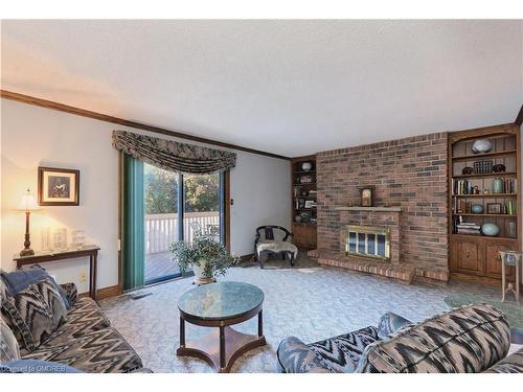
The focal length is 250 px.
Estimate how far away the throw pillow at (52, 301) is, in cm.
169.5
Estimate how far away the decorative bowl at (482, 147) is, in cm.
361.8
